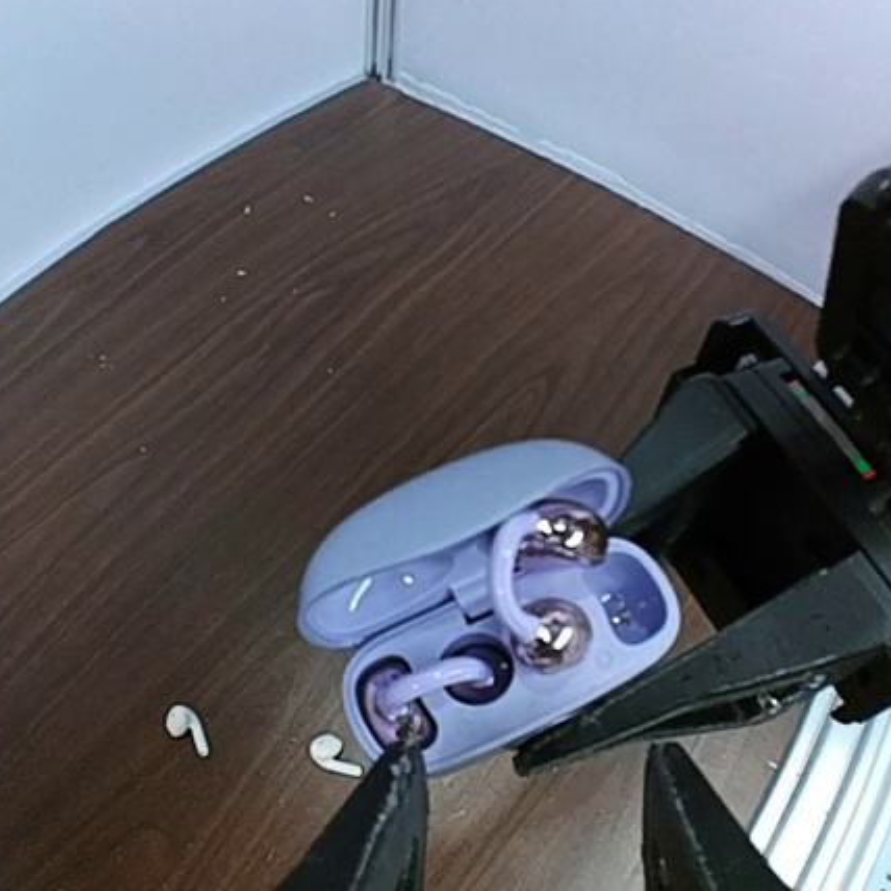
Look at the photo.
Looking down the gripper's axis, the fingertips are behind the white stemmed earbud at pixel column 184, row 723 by 17.0 cm.
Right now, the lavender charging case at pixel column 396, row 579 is 4.0 cm from the gripper tips.
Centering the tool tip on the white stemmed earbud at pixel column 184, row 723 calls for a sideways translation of 19.7 cm left.
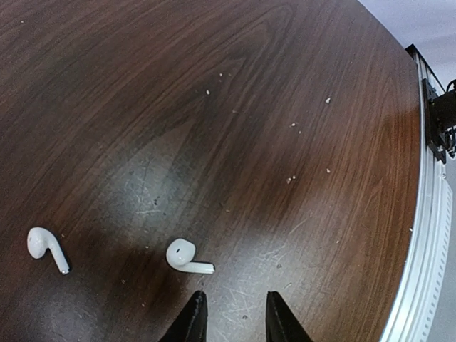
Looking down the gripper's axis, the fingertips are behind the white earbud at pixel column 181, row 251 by 3.7 cm.
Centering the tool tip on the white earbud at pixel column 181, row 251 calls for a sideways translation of 3.1 cm left.
